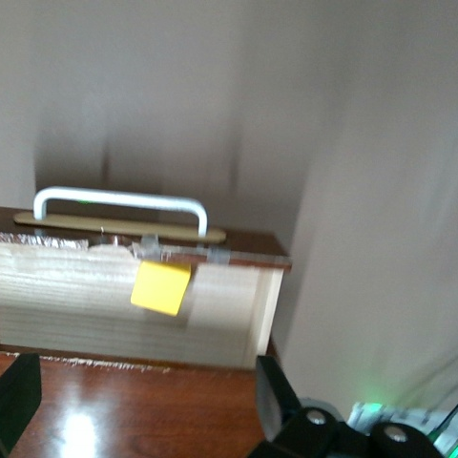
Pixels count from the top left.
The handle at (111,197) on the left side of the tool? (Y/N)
Y
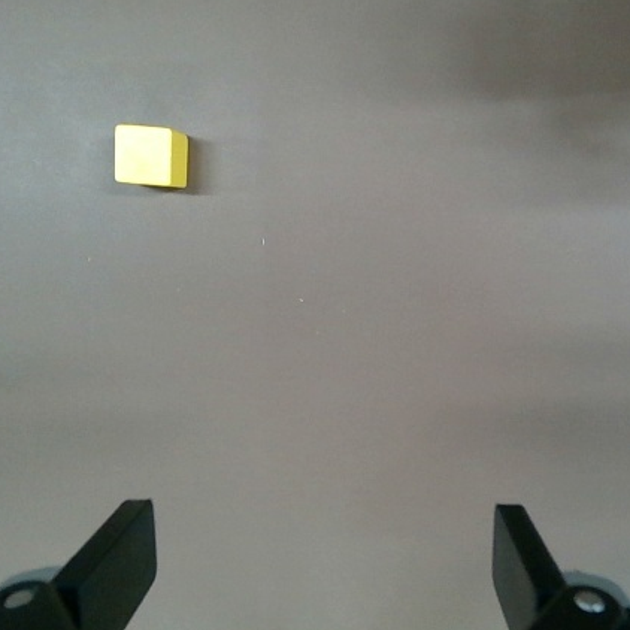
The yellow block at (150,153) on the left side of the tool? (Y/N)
Y
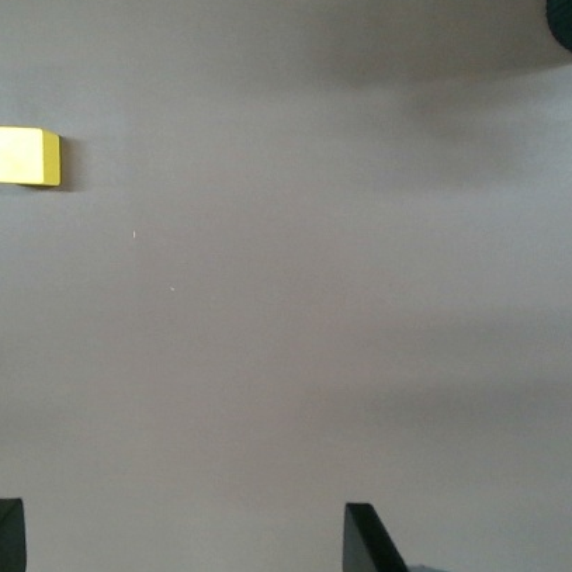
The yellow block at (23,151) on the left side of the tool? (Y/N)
Y
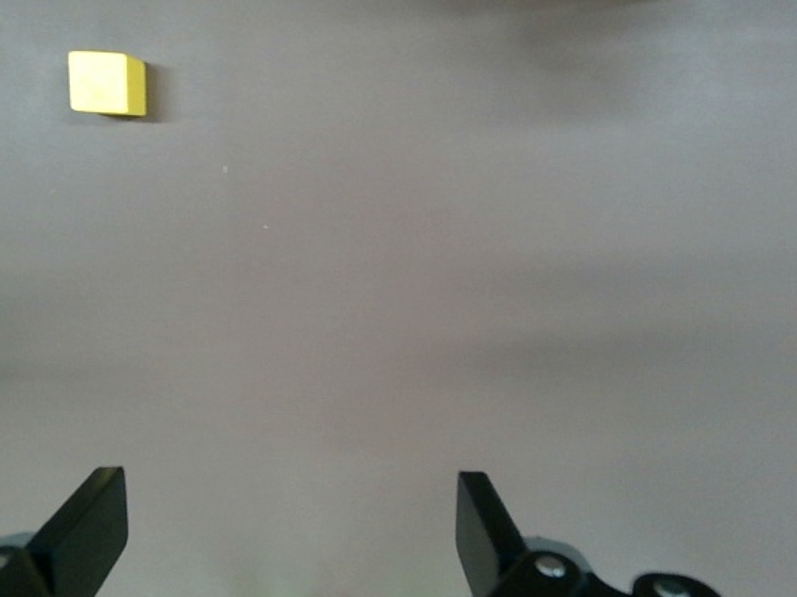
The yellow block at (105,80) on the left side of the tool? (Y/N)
Y
